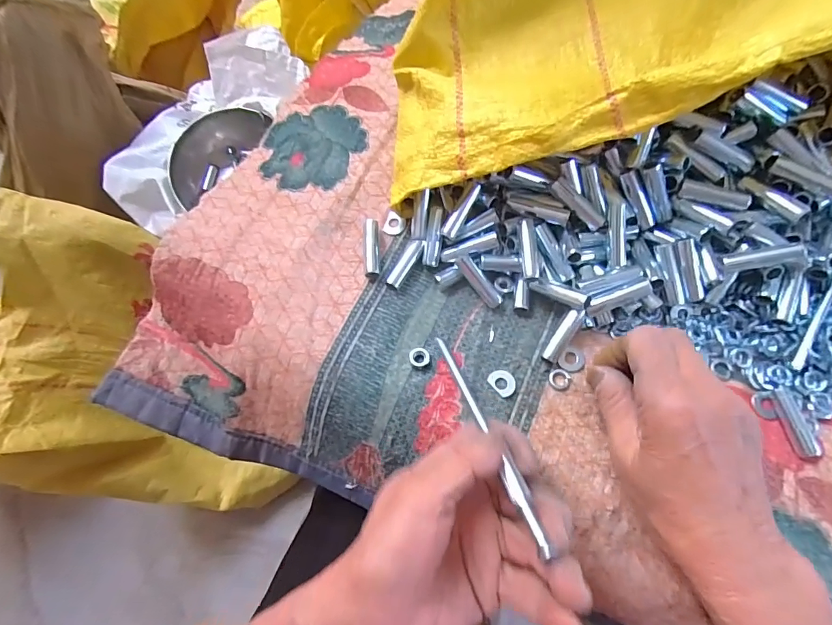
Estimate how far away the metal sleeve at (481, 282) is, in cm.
31.1
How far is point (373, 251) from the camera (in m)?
0.317
